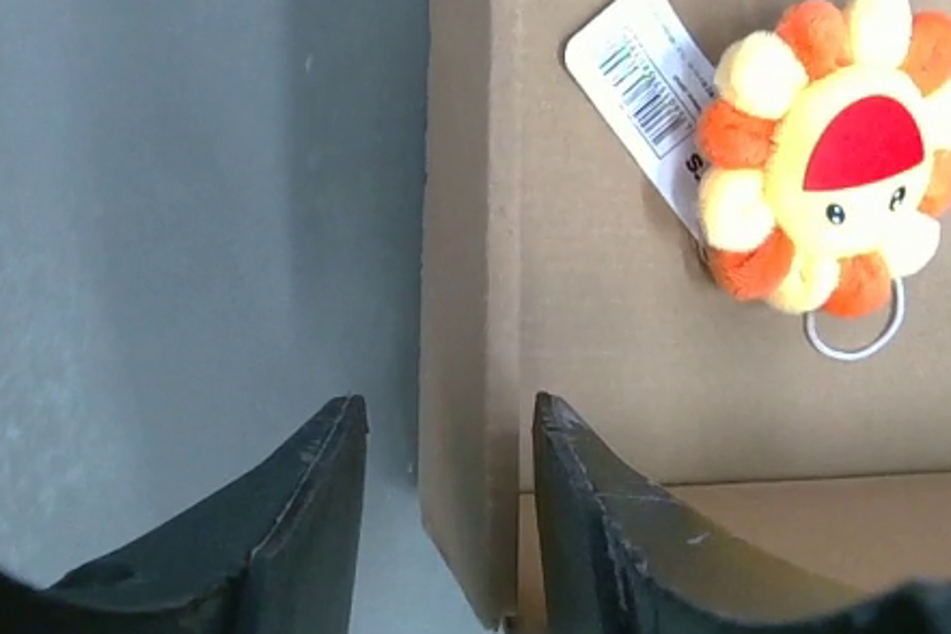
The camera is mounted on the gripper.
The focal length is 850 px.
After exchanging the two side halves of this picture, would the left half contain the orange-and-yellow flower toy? yes
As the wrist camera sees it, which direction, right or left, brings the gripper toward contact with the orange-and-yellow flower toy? right
